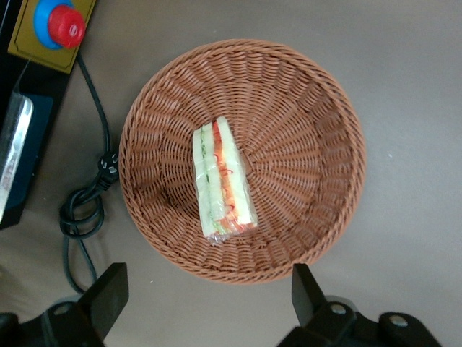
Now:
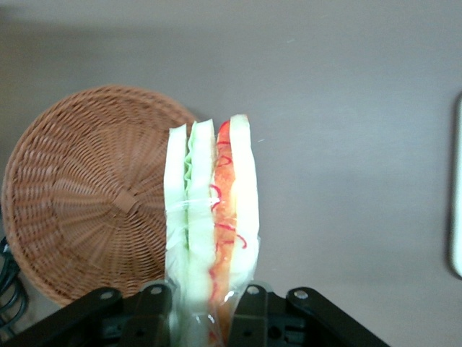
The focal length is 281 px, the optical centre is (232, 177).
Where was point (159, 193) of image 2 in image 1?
[276, 170]
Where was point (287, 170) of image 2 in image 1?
[401, 192]
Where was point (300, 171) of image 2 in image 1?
[412, 198]
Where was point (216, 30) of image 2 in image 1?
[396, 25]
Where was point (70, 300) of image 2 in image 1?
[159, 240]
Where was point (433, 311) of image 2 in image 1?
out of view
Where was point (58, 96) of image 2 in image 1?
[205, 28]
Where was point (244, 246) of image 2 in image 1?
moved
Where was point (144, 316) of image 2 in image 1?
on the gripper
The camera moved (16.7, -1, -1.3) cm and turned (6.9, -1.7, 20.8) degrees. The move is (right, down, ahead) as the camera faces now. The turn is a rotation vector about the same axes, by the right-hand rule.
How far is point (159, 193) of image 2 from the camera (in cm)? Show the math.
Match in image 1: (276, 170)
Lens distortion: small
With the camera's turn undone = (276, 170) rotated by (-6.9, 1.7, -20.8) degrees = (285, 186)
Disparity in x = 285 − 159 = 126 px
Pixels from centre = 285 − 232 = 53 px
Depth = (focal length × move right − pixels from centre × move ahead) / disparity = (281 × 16.7 − 53 × (-1.3)) / 126 = (4692.7 − (-68.9)) / 126 = 4761.6 / 126 = 37.8 cm
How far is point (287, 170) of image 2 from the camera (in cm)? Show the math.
Match in image 1: (401, 192)
Lens distortion: small
With the camera's turn undone = (401, 192) rotated by (-6.9, 1.7, -20.8) degrees = (413, 162)
Disparity in x = 413 − 287 = 126 px
Pixels from centre = 413 − 232 = 181 px
Depth = (focal length × move right − pixels from centre × move ahead) / disparity = (281 × 16.7 − 181 × (-1.3)) / 126 = (4692.7 − (-235.3)) / 126 = 4928 / 126 = 39.1 cm
